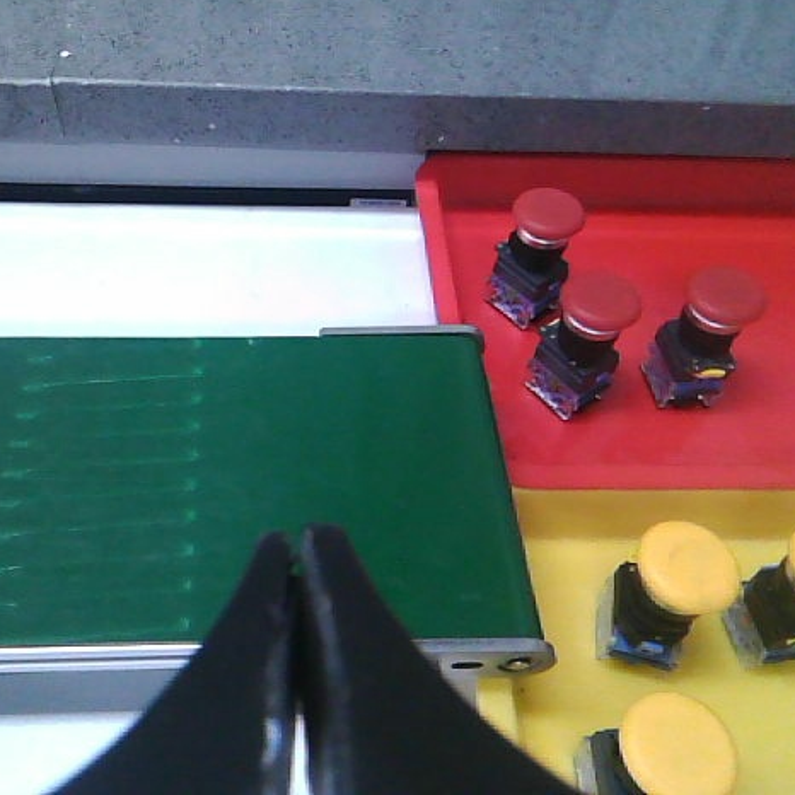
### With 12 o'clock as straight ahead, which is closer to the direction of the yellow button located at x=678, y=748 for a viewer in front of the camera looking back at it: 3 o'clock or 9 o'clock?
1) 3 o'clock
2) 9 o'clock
2

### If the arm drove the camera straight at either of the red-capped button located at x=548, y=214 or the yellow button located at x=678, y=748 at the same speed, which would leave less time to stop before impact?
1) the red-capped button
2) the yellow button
2

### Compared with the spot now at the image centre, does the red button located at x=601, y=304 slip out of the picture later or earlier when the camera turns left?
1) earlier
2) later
1

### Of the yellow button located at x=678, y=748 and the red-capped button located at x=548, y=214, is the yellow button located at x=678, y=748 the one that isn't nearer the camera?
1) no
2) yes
1

